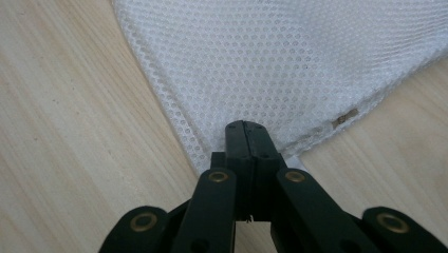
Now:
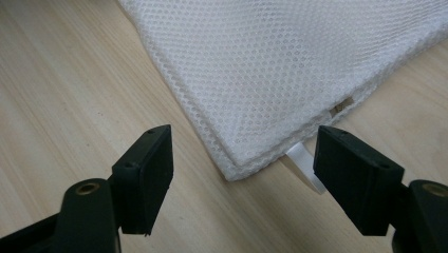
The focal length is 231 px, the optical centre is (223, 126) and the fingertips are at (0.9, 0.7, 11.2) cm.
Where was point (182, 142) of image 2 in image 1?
[156, 144]
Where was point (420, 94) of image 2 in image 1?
[425, 110]
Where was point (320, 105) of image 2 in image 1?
[322, 116]
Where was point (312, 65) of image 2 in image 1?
[317, 68]
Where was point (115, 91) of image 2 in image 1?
[78, 75]
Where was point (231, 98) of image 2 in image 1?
[222, 98]
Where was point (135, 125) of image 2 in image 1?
[100, 120]
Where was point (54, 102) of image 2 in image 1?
out of view
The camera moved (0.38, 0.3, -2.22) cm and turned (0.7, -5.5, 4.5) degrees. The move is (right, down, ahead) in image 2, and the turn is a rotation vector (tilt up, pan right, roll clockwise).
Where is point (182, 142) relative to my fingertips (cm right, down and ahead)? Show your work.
In image 1: (156, 144)
Lens distortion: small
With the camera's turn undone = (156, 144) rotated by (-0.7, 5.5, -4.5) degrees = (181, 151)
Disparity in y = 151 − 142 = 9 px, too small to triangulate
Depth ≈ 14.2 cm
Right of the camera = (x − centre x) × depth / focal length = (182 − 223) × 14.2 / 231 = -2.5 cm
Down from the camera = (y − centre y) × depth / focal length = (142 − 126) × 14.2 / 231 = 1.0 cm
From the fingertips = (right, down, depth) − fingertips = (-2.5, 1.0, 14.2) − (0.9, 0.7, 11.2) = (-3.4, 0.3, 3.0) cm
Would closing now pinch that exact spot? no
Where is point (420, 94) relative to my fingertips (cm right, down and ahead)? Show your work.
In image 1: (425, 110)
Lens distortion: small
With the camera's turn undone = (425, 110) rotated by (-0.7, 5.5, -4.5) degrees = (465, 93)
Disparity in x = 465 − 420 = 45 px
Pixels from centre = 465 − 223 = 242 px
Depth = (focal length × move right − pixels from centre × move ahead) / disparity = (231 × 0.38 − 242 × (-2.22)) / 45 = (87.78 − (-537.24)) / 45 = 625.02 / 45 = 13.9 cm
Right of the camera ≈ 12.0 cm
Down from the camera ≈ -2.0 cm
From the fingertips = (right, down, depth) − fingertips = (12.0, -2.0, 13.9) − (0.9, 0.7, 11.2) = (11.1, -2.7, 2.7) cm
Would closing now pinch that exact spot? no
